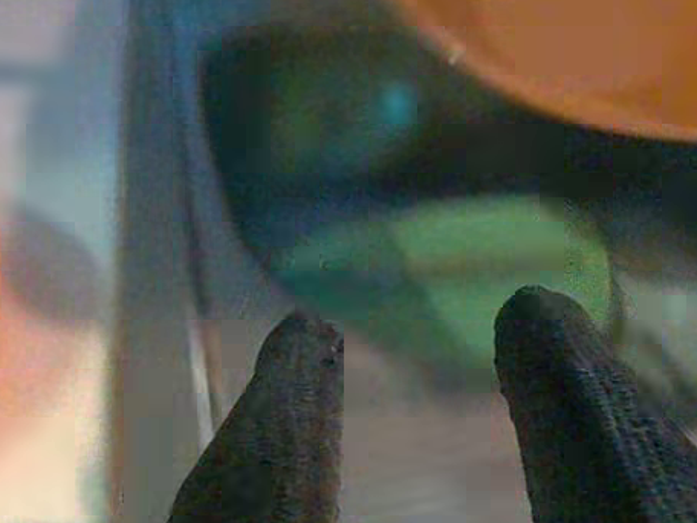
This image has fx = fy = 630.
Given 10 centimetres, is pixel (153, 146) nearer the camera than that?
no

Pixel (379, 357) is less than 30 centimetres from camera, true?
yes

Which one's further back, pixel (35, 158) or pixel (136, 5)?
pixel (136, 5)

